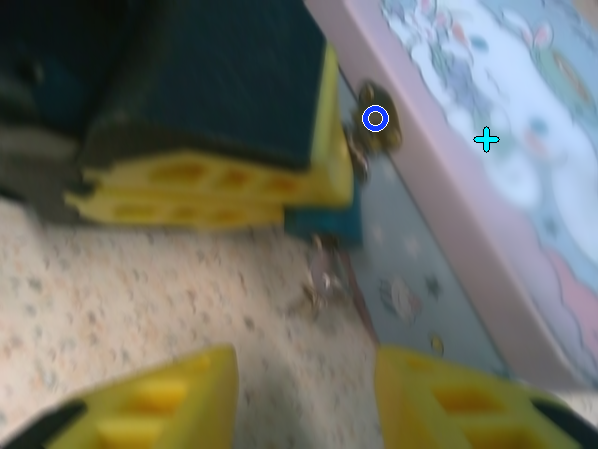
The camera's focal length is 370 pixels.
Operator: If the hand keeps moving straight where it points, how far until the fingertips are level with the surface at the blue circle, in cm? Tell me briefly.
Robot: Around 4.2cm to go.
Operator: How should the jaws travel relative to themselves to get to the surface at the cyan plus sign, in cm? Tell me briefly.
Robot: 5.0cm right, 4.9cm up and 3.4cm forward, gripper frame.
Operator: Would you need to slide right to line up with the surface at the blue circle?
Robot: Yes.
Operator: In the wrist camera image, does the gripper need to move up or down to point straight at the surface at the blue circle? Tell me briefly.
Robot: Up, toward the surface at the blue circle.
